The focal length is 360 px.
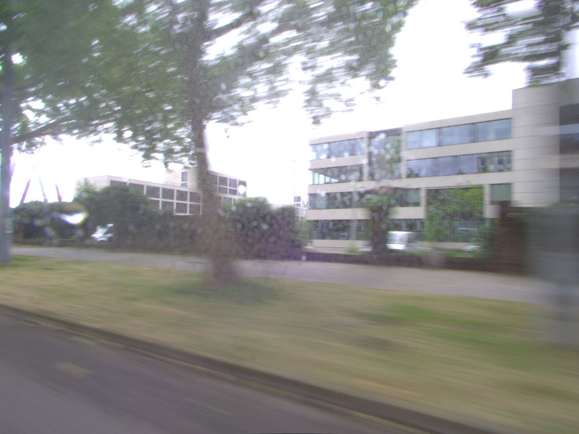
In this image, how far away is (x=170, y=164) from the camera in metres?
23.5

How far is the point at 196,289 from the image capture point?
765cm

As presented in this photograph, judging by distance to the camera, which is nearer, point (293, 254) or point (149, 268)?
point (149, 268)

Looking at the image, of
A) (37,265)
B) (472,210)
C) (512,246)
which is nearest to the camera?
(512,246)

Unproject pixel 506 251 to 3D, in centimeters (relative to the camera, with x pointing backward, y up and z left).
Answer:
(-1257, -117, -772)

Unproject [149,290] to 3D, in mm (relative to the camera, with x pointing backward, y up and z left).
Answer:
(-8275, -1656, 3267)

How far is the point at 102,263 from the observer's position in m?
14.5

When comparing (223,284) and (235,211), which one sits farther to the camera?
(235,211)

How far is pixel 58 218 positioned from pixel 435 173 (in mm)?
46870

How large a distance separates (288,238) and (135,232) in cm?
1231

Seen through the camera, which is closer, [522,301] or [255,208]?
[522,301]

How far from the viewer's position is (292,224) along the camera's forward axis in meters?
17.5

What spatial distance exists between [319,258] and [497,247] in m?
7.21

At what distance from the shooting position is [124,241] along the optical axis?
968 inches

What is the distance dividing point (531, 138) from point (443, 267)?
120 feet

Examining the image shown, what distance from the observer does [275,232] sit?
59.1ft

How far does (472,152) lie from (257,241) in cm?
3648

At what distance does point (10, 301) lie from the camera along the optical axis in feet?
21.9

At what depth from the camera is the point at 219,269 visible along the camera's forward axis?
7.68 metres

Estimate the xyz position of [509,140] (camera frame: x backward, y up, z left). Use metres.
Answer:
(-42.13, 8.67, -26.11)

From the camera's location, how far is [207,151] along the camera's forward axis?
26.5ft

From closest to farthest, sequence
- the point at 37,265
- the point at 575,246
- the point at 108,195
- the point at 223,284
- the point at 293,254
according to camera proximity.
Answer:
the point at 575,246
the point at 223,284
the point at 37,265
the point at 293,254
the point at 108,195

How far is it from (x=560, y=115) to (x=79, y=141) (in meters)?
27.6
